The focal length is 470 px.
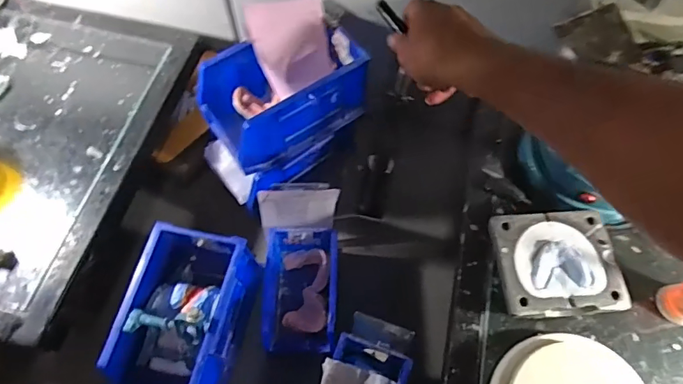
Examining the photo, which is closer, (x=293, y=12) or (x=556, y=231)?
(x=556, y=231)

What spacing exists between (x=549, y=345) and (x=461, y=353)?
92 mm

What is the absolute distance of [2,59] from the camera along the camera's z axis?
2.336 ft

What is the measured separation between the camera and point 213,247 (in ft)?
2.176

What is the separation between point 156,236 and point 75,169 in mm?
141

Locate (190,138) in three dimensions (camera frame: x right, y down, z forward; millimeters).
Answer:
(-241, -85, 752)

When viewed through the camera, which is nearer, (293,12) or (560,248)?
(560,248)

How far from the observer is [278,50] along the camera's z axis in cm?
65.1

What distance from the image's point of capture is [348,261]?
0.764 meters

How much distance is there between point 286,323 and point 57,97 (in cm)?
47.3

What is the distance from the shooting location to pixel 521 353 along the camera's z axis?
49.1cm

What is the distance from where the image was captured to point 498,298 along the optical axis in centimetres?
54.8

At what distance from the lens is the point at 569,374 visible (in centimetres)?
48.5

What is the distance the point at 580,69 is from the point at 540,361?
32.4 centimetres

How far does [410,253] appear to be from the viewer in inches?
30.12

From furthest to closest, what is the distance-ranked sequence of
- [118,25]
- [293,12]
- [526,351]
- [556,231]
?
[118,25] > [293,12] > [556,231] > [526,351]

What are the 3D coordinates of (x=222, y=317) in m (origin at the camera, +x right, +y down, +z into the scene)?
(-0.158, 0.167, 0.627)

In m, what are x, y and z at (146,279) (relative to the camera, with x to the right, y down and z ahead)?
(-0.262, 0.118, 0.633)

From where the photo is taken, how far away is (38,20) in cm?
75.5

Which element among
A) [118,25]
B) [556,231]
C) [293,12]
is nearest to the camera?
[556,231]

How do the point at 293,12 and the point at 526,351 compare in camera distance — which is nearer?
the point at 526,351

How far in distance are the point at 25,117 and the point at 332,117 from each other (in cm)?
43.7

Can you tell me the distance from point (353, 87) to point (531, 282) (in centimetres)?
35.5
